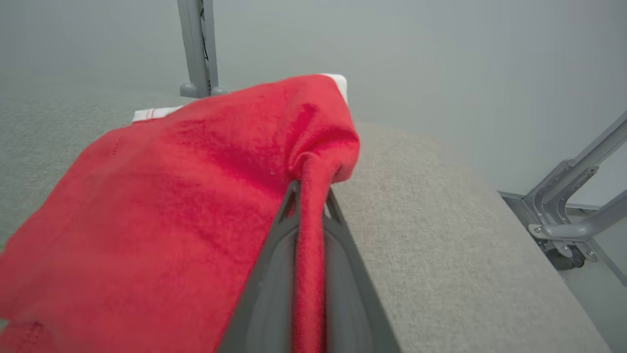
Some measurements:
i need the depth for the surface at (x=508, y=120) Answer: Close to 56.4 centimetres.
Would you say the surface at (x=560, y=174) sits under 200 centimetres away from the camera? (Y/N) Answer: Y
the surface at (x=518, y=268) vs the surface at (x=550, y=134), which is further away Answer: the surface at (x=550, y=134)
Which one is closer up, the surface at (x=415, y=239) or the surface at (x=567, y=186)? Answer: the surface at (x=415, y=239)
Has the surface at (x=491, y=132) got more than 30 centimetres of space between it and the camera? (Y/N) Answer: Y
